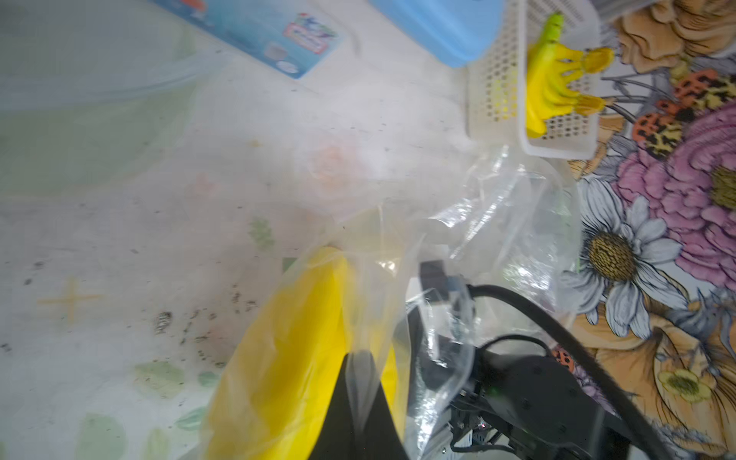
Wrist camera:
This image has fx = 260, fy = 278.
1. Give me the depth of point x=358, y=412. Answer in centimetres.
6.7
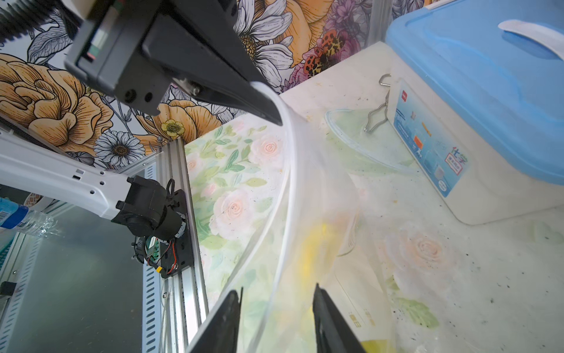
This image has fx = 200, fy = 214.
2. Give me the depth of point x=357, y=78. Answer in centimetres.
56.1
